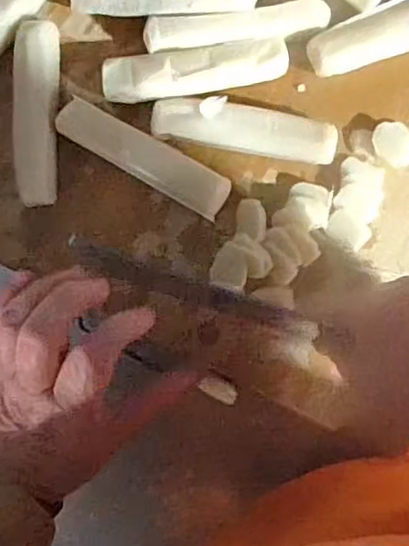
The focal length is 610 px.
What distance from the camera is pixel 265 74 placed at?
42.4 centimetres

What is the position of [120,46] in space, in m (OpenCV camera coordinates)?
(-0.064, -0.171, 0.452)

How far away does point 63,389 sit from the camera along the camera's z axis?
12.27 inches

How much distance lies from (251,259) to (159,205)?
0.266 feet

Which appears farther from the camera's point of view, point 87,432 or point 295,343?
point 295,343

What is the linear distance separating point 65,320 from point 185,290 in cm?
15.9

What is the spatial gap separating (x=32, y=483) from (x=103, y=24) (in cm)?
31.6

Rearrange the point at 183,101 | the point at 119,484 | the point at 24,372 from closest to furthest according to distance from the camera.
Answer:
1. the point at 24,372
2. the point at 183,101
3. the point at 119,484

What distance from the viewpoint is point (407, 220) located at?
44.1 centimetres

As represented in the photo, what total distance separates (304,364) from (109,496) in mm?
185

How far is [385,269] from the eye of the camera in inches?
17.34

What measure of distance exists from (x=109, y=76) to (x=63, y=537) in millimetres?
343

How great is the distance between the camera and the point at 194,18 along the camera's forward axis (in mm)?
419

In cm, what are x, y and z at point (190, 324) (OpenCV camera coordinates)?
(-1.0, 3.8, 45.4)

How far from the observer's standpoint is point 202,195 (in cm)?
42.6

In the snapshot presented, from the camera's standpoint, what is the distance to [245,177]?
446mm

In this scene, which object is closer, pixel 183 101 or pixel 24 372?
pixel 24 372

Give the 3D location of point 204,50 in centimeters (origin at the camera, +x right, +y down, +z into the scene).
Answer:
(0.0, -15.8, 42.3)

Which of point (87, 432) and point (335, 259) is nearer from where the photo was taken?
point (87, 432)

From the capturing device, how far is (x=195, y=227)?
450 mm

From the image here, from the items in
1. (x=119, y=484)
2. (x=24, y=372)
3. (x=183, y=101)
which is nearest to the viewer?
(x=24, y=372)

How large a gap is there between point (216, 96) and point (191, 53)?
35 millimetres

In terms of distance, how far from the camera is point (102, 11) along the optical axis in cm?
43.2
